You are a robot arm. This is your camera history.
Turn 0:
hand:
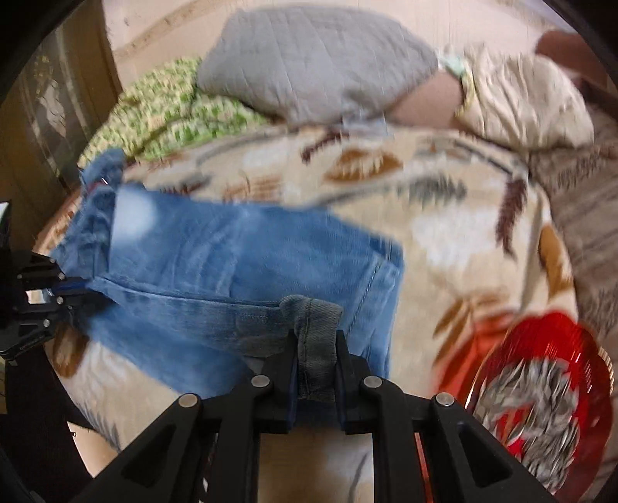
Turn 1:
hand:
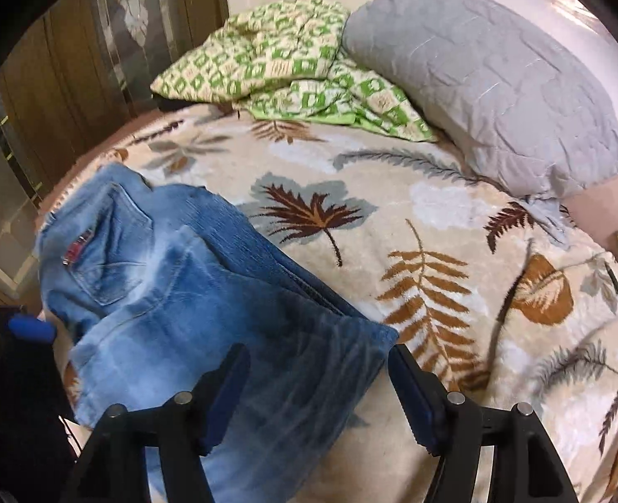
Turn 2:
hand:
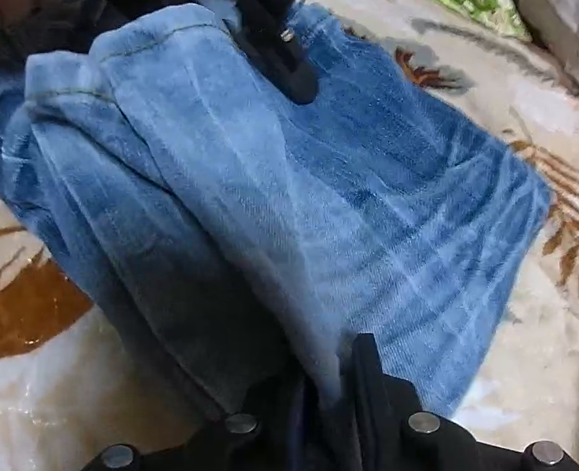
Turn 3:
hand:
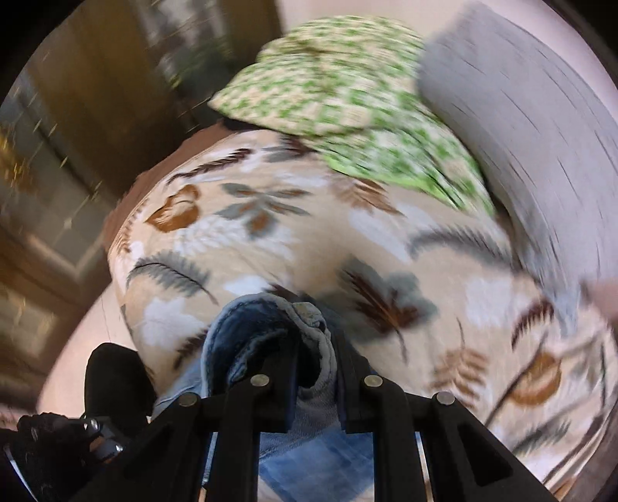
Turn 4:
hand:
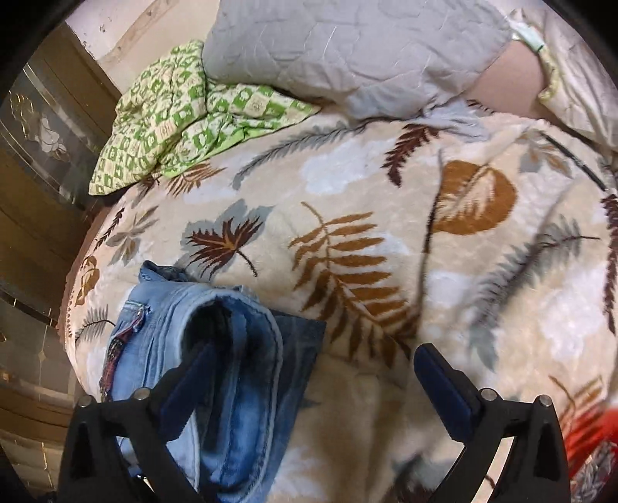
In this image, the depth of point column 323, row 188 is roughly 26.4 centimetres.
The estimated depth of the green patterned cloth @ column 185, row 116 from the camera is 34.5 centimetres.
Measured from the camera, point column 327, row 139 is 30.4 centimetres away.
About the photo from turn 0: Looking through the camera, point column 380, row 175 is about 30.2 centimetres away.
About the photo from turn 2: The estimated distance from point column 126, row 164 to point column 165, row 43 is 4.0 centimetres.
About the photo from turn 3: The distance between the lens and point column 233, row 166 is 44.5 centimetres.
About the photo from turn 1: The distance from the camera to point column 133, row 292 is 18.3 centimetres.
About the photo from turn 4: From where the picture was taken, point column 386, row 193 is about 23.6 centimetres away.
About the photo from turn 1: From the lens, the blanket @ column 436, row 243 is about 23.9 centimetres away.
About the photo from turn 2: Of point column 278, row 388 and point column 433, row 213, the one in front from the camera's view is point column 278, row 388.
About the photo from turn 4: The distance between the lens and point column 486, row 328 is 12.4 centimetres.
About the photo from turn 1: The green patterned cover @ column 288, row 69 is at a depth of 37.3 centimetres.
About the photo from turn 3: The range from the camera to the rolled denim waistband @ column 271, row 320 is 11.2 centimetres.
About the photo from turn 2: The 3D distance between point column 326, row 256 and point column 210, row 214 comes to 4.2 centimetres.
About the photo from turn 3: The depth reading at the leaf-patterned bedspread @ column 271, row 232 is 35.8 centimetres.
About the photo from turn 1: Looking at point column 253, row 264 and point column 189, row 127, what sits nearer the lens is point column 253, row 264.
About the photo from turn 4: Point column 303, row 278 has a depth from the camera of 22.2 centimetres.
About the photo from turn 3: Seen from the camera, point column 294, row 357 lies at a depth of 9.4 centimetres.
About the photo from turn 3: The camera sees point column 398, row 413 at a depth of 6.0 centimetres.
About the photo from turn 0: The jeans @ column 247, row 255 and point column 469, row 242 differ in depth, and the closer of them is the jeans @ column 247, row 255.
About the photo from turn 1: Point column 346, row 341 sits 15.6 centimetres from the camera.
